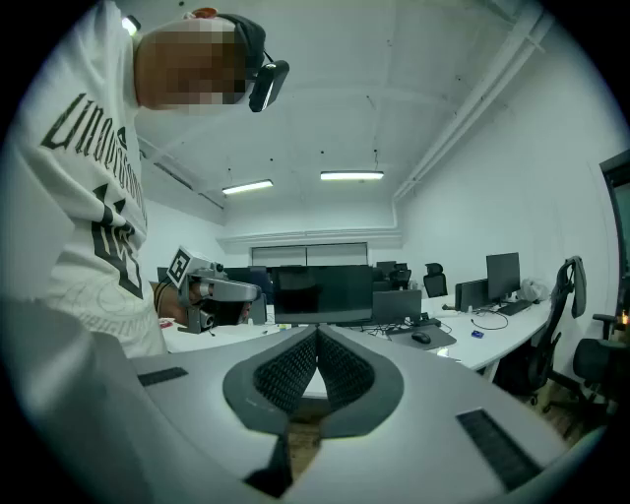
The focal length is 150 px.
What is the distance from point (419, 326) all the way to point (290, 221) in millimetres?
3733

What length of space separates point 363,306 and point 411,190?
3670mm

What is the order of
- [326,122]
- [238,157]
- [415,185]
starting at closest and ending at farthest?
[326,122] → [238,157] → [415,185]

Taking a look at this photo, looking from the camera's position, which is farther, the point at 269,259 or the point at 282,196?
the point at 269,259

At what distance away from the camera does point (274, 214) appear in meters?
4.07

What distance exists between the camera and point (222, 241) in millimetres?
4096

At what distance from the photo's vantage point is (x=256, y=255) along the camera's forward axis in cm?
451.1

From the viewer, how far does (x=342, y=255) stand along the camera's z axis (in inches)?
167.52

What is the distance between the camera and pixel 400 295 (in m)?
0.97

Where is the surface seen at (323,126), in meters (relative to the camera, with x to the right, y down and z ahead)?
(0.095, -2.145, 2.076)

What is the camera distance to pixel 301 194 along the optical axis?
3883 millimetres

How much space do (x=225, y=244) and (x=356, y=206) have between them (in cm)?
413.4

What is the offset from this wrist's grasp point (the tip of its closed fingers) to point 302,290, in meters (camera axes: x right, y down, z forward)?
(-0.084, 0.176, 0.783)

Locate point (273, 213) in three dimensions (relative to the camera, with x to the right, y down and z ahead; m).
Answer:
(-1.269, -1.145, 4.077)

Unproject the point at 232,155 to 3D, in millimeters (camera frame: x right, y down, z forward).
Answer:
(-1743, -2019, 2497)

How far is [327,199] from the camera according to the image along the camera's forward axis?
154.76 inches

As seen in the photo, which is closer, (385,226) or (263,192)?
(385,226)

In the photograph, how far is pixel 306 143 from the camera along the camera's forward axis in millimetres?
2437

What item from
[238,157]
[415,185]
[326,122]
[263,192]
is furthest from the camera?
[263,192]

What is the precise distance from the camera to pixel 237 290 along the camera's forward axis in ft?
0.74

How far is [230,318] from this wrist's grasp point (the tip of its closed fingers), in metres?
0.24

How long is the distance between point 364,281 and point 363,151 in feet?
9.53

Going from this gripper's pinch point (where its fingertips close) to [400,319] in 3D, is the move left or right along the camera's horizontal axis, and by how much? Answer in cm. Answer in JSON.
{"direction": "right", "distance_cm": 61.0}

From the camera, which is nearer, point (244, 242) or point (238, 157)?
point (238, 157)

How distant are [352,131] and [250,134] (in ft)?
5.91

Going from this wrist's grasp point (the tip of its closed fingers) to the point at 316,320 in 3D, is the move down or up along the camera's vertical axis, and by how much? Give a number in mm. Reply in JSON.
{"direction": "down", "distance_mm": 366}

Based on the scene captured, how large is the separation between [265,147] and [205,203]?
2531 mm
